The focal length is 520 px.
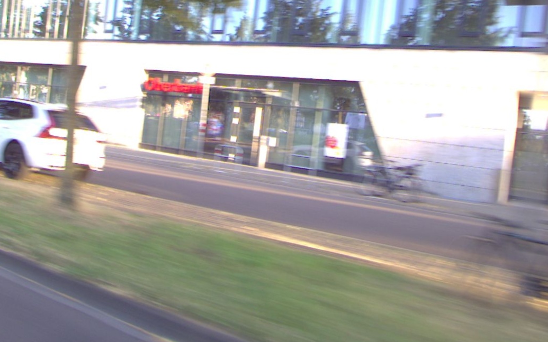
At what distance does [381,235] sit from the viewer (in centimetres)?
960

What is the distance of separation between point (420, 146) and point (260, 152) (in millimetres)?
6043

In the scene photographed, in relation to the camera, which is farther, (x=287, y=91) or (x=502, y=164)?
(x=287, y=91)

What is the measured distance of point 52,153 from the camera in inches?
402

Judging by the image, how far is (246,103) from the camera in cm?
2094

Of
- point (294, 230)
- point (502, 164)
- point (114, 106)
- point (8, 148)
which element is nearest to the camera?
point (294, 230)

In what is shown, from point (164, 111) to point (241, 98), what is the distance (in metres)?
3.64

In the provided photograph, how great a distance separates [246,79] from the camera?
20923mm

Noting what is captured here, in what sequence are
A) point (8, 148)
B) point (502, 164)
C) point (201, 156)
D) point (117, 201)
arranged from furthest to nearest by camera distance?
point (201, 156), point (502, 164), point (8, 148), point (117, 201)

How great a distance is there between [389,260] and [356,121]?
1193cm

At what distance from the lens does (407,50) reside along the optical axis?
17958mm

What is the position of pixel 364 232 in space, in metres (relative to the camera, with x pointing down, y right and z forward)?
(1.09, 1.64, 9.79)

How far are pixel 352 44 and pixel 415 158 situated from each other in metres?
4.58

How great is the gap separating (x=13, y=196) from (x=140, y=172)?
7482 millimetres

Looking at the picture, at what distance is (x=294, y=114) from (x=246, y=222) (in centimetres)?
1133

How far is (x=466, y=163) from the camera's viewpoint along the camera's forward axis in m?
17.2

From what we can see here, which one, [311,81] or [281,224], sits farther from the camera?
[311,81]

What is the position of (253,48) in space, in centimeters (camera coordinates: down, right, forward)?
(-469, -82, 2061)

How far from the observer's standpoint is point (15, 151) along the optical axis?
33.8 feet

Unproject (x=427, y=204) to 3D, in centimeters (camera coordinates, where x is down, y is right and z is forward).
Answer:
(88, 414, 1458)

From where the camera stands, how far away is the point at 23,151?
1019 cm

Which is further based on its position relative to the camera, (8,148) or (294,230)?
(8,148)

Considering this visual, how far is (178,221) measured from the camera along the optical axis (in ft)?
25.4
